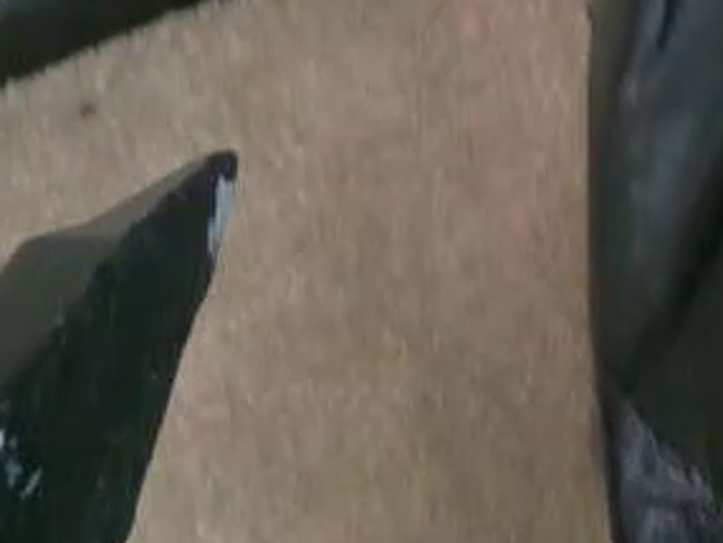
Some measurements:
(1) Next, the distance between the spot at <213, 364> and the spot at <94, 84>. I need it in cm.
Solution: ~15.8 centimetres
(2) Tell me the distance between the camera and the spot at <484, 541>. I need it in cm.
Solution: ~38.9 centimetres
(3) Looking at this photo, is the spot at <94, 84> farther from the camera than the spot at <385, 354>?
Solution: yep
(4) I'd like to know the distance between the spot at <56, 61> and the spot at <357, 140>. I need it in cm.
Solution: ~18.8 centimetres
